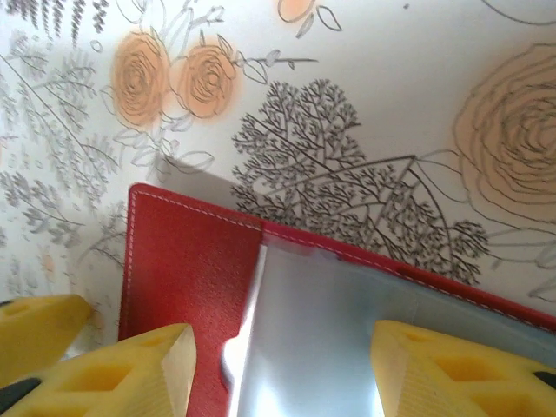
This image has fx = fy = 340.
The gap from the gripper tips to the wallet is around 4.7 cm.
